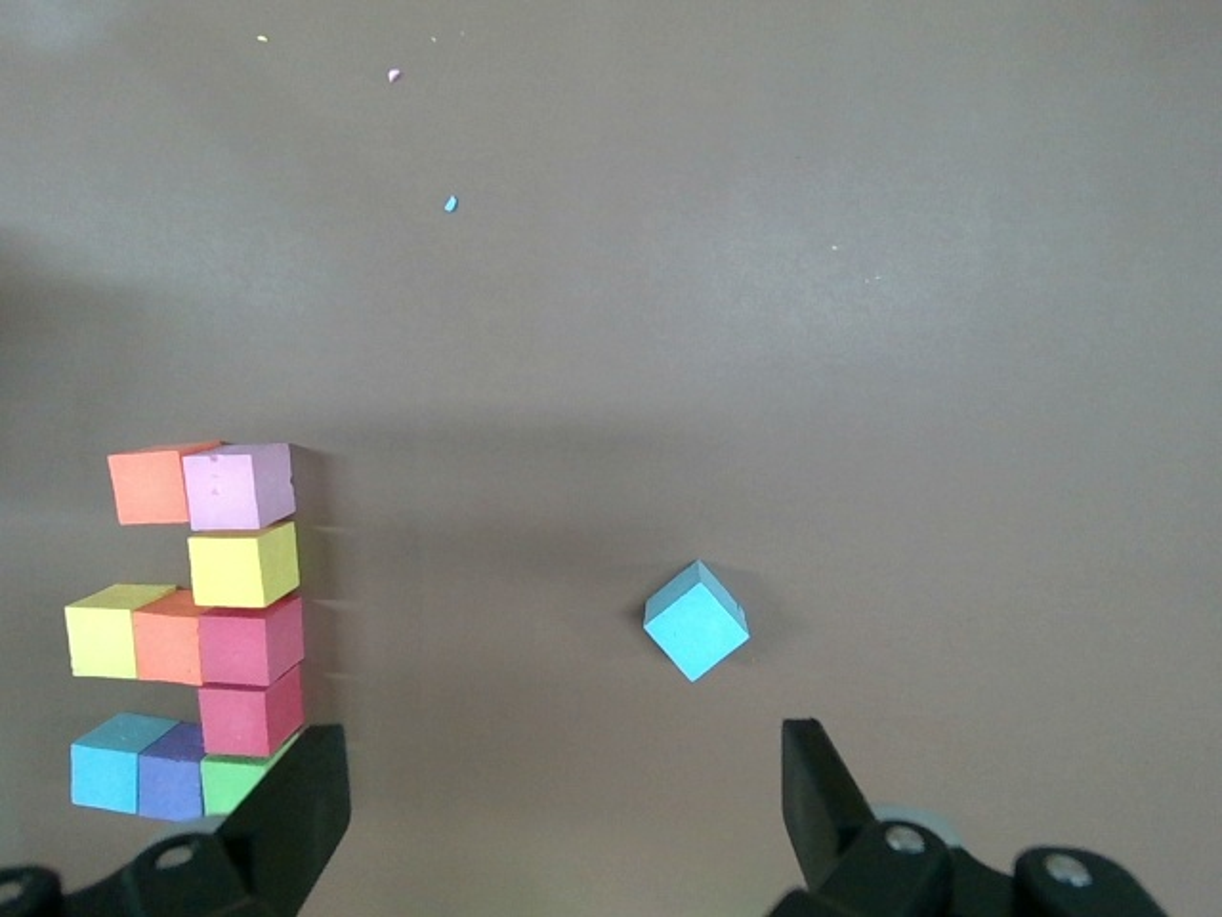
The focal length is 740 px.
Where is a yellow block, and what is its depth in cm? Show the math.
Pixel: (239, 568)
Edge pixels: (241, 531), (249, 607)
Span in the image = √((249 - 241)² + (607 - 531)²) = 76 px
Real span ≈ 6.4 cm
Distance = focal length · real span / span in the image = 740 · 6.4 / 76 = 62.3 cm
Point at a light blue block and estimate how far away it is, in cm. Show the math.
Pixel: (694, 616)
Edge pixels: (663, 648), (728, 594)
Span in the image = √((728 - 663)² + (648 - 594)²) = 85 px
Real span ≈ 6.6 cm
Distance = focal length · real span / span in the image = 740 · 6.6 / 85 = 57.5 cm
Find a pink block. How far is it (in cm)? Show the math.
Pixel: (249, 721)
Edge pixels: (250, 687), (259, 755)
Span in the image = √((259 - 250)² + (755 - 687)²) = 69 px
Real span ≈ 6.1 cm
Distance = focal length · real span / span in the image = 740 · 6.1 / 69 = 65.4 cm
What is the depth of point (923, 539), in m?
0.60
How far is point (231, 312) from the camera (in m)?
0.63
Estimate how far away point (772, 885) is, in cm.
65.9
